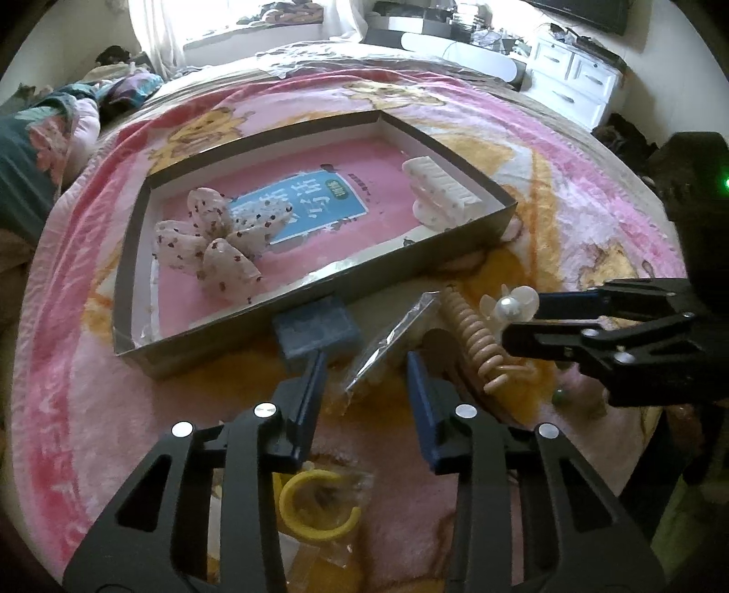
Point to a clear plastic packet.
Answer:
(392, 339)

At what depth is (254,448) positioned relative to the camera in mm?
59

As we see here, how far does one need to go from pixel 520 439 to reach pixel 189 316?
20.0 centimetres

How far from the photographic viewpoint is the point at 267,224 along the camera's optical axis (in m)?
0.186

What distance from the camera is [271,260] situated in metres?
0.198

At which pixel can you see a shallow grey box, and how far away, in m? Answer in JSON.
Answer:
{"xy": [315, 292], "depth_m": 0.147}

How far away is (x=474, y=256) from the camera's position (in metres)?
0.211

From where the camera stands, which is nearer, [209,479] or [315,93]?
[209,479]

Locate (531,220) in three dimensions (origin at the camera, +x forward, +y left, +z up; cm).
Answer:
(24.7, -17.3, 7.3)

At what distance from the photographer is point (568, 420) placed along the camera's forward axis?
0.417ft

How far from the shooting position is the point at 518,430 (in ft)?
0.225

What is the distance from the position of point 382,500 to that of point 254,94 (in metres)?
0.686

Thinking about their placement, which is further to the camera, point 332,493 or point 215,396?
point 215,396

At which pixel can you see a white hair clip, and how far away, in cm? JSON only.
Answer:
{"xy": [438, 196], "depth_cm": 20.5}

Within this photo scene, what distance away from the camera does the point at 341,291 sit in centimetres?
15.9

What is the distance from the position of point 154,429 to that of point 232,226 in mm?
153

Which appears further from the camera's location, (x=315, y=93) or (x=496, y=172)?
(x=315, y=93)

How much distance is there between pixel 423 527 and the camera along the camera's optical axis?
97 mm

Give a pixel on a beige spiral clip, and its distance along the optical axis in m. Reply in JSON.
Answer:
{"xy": [478, 341], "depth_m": 0.146}

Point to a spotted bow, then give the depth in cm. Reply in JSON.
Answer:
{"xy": [215, 236], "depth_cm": 18.4}

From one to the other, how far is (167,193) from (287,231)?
0.174 meters

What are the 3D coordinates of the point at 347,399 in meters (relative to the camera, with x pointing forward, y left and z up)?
(0.133, 0.008, -0.054)
